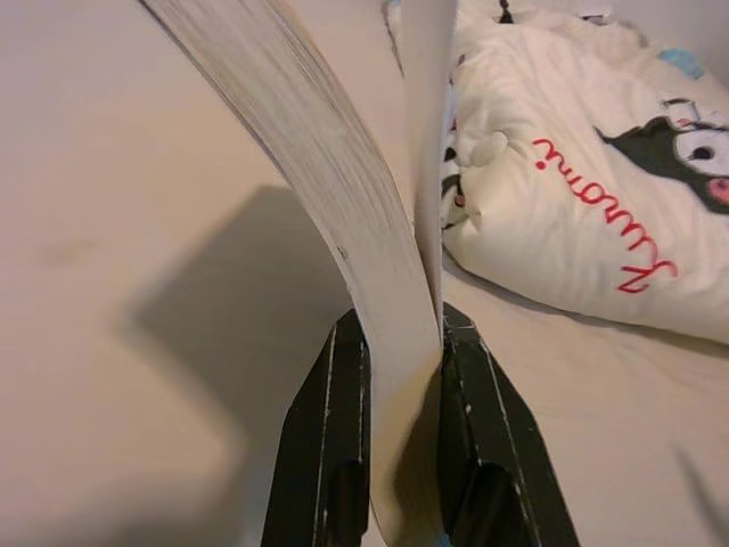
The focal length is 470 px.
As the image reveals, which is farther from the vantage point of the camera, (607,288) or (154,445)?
(607,288)

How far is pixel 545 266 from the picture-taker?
13.21 inches

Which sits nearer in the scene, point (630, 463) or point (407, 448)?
point (407, 448)

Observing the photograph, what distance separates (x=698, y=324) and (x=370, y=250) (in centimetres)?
40.4

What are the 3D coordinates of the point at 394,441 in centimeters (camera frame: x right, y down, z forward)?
(0.5, 2.9, 7.9)

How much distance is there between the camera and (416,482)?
0.081m

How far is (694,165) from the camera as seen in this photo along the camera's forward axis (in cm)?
42.5

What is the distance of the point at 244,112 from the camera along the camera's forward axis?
68mm

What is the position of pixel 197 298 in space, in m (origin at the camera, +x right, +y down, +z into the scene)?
(-0.099, 0.015, 0.273)

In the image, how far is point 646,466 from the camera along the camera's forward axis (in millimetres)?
291

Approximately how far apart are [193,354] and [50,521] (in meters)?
0.089

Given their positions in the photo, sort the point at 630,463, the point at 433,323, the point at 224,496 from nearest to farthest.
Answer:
the point at 433,323
the point at 224,496
the point at 630,463

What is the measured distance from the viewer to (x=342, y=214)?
72 millimetres

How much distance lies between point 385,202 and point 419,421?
0.037 meters

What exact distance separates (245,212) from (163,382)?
140 millimetres

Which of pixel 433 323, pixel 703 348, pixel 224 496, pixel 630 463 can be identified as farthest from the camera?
pixel 703 348

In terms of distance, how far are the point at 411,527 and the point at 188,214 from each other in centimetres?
28.0

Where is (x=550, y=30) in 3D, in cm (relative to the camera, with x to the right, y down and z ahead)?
(31.5, -41.5, 79.6)

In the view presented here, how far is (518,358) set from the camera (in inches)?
12.69

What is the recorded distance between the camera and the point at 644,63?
0.820m

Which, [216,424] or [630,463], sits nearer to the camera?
[216,424]

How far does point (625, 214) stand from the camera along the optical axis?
34.7 cm

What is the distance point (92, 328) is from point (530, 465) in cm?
24.2
